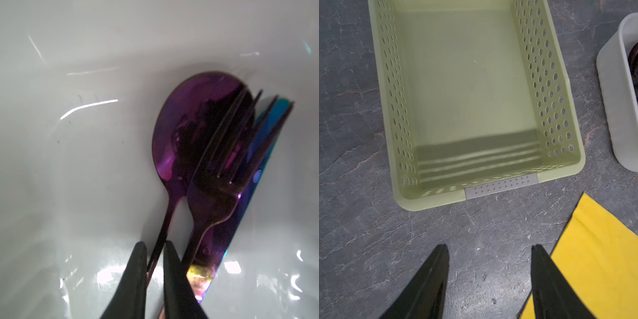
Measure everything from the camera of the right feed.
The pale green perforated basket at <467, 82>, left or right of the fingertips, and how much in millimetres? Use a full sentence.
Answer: Lining my fingers up with the pale green perforated basket at <467, 82> takes a sideways move of 30mm to the left.
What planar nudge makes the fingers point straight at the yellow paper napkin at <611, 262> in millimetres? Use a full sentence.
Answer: The gripper is lined up with the yellow paper napkin at <611, 262> once it moves 195mm to the right and 182mm down.
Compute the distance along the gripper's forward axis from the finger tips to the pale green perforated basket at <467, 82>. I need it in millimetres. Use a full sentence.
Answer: Only counting the approach direction, the pale green perforated basket at <467, 82> is forward of the fingertip plane by 237mm.
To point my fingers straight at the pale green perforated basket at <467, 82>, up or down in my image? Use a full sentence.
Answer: As shown by the wrist cam, the gripper reaches the pale green perforated basket at <467, 82> in aim by moving up.
